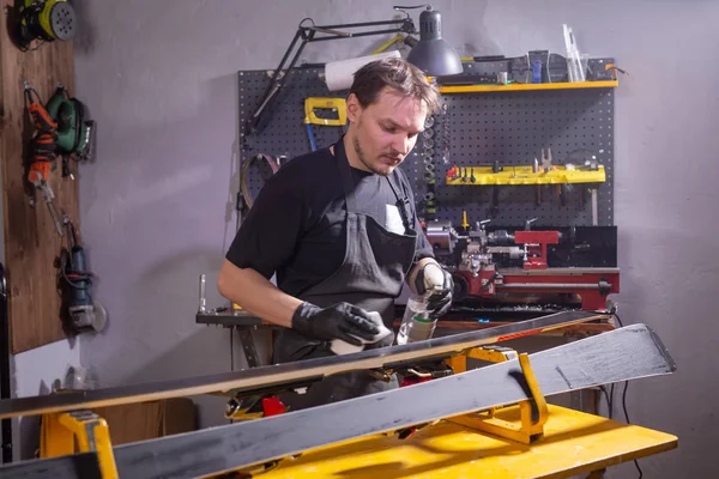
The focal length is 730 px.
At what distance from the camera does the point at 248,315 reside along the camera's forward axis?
2.92 metres

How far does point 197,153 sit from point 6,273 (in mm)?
1006

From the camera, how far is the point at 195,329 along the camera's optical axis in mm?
3541

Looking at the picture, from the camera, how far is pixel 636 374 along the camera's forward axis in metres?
1.57

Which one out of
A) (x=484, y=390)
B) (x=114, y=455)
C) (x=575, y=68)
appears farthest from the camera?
(x=575, y=68)

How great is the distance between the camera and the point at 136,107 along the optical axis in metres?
3.55

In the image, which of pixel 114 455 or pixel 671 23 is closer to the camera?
pixel 114 455

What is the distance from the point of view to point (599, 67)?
10.5ft

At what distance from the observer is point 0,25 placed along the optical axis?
9.83ft

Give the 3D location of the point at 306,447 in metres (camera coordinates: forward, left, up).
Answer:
(1.14, 0.08, -0.32)

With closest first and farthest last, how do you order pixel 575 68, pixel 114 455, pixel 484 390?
pixel 114 455, pixel 484 390, pixel 575 68

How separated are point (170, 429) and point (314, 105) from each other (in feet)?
5.20

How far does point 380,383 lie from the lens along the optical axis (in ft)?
5.91

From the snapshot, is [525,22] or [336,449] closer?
[336,449]

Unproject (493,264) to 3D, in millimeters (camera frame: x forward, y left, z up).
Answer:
(2924, -532, -98)

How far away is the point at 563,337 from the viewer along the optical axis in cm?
306

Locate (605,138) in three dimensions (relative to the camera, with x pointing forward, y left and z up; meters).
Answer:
(3.22, -1.08, 0.44)

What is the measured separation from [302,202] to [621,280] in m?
1.93

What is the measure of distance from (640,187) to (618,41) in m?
0.65

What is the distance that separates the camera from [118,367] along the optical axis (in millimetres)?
3576

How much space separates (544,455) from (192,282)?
2436 mm

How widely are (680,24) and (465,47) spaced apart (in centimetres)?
92

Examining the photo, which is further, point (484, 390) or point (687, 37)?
point (687, 37)
